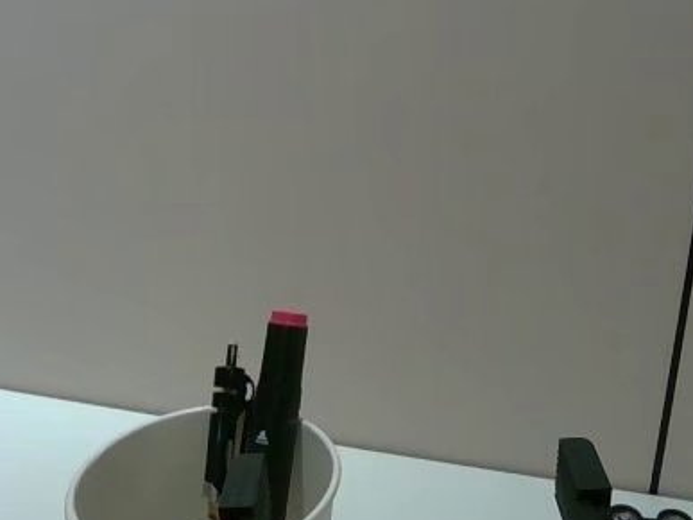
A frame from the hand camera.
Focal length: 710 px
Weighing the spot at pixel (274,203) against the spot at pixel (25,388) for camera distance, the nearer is the spot at pixel (274,203).
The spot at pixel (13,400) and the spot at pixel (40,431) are forty-six millimetres apart.
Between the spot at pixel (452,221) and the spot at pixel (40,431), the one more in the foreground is the spot at pixel (452,221).
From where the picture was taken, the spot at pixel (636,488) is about four hundred one millimetres away.
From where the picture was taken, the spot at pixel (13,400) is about five hundred six millimetres away.
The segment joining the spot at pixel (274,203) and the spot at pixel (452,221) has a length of one hundred four millimetres.
